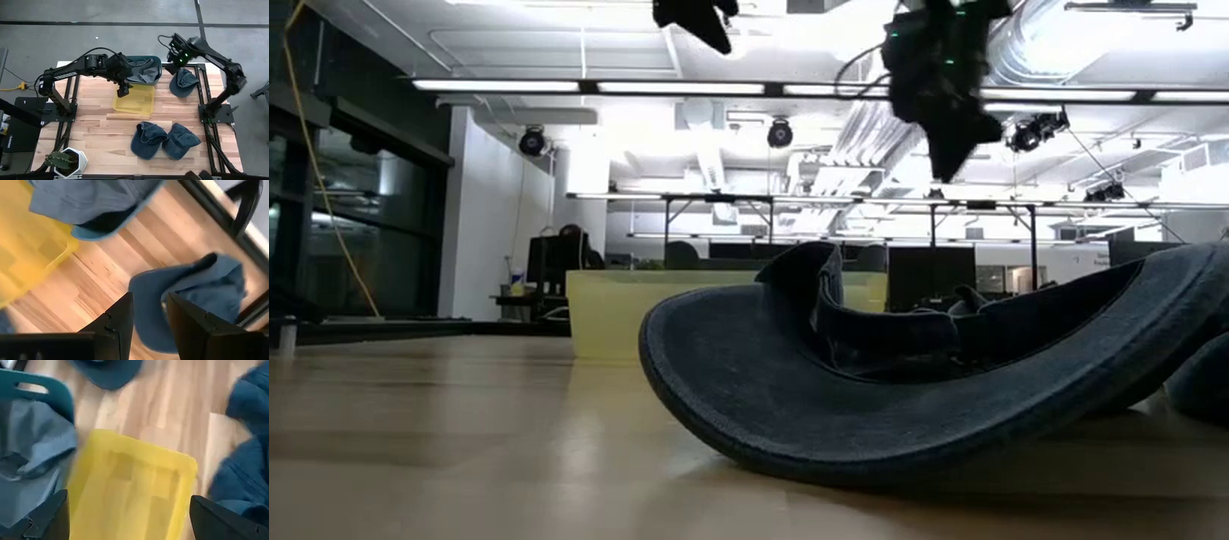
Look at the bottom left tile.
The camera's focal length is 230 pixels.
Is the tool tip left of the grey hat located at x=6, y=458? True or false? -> false
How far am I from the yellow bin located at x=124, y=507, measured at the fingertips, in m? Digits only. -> 0.307
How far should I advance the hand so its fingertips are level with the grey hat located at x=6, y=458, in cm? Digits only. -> 26.1
